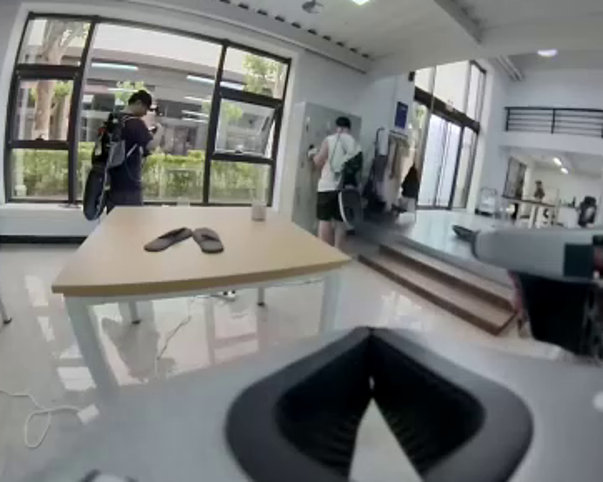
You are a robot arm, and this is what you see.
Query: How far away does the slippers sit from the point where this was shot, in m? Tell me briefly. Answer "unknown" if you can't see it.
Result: Maybe 0.99 metres.
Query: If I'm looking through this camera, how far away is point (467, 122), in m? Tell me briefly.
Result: About 4.87 metres.
